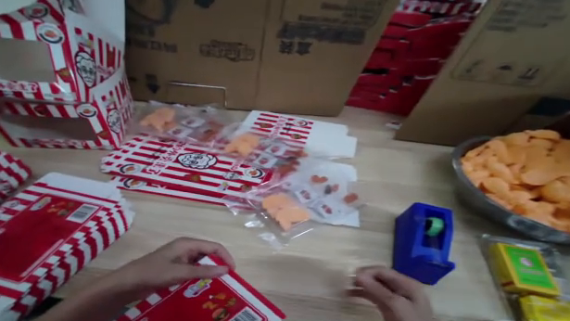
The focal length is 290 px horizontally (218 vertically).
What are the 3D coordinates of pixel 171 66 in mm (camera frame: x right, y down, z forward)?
(-261, -276, 704)

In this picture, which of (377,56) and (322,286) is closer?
(322,286)

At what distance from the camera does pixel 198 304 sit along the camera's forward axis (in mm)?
273

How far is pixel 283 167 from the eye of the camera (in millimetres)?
597

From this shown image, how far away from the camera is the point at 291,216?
1.540 ft

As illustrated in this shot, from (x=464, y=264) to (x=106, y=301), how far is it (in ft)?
1.716

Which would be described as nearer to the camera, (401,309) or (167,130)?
(401,309)

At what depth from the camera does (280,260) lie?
41.4 cm

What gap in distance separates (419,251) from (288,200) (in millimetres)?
218

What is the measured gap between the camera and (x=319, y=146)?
0.684 m

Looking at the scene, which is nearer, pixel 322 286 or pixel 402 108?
pixel 322 286

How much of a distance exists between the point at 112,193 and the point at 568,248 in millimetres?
783

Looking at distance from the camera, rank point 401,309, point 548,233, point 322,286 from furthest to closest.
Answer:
1. point 548,233
2. point 322,286
3. point 401,309

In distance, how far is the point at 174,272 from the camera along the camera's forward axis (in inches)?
10.22

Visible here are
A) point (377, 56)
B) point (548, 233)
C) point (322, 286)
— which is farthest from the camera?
point (377, 56)

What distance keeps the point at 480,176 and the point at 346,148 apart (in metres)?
0.259

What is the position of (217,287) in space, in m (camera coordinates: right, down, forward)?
(-0.074, 0.185, 0.287)

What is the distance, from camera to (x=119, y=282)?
0.233 meters

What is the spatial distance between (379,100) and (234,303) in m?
0.798

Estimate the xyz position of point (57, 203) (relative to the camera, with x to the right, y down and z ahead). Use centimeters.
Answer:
(-34.0, 8.1, 39.0)

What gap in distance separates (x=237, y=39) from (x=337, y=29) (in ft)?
0.636

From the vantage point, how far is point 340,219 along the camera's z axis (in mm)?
498

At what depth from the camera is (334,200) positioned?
532 mm
